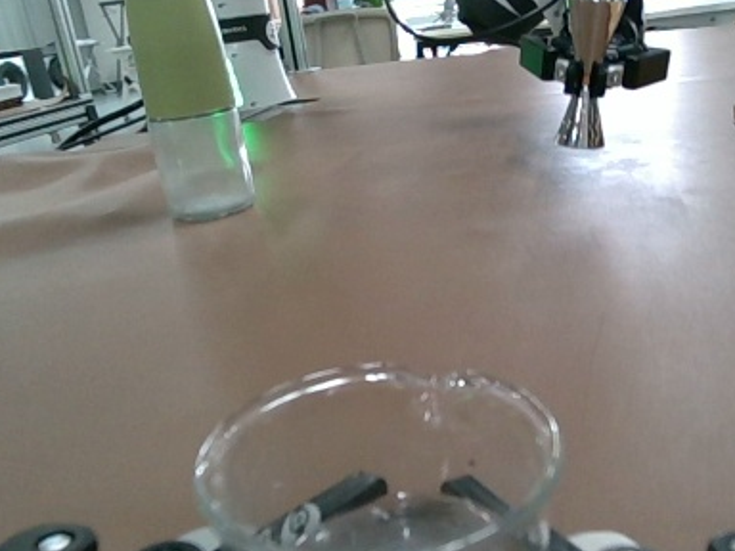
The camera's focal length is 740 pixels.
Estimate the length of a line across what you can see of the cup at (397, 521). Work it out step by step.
Physical size ≈ 5.2 cm
Endpoints: (211, 521), (544, 521)
Apparent size = 544 - 211 = 333 px
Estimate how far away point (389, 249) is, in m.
0.473
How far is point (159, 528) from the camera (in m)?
0.234
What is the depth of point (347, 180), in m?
0.666
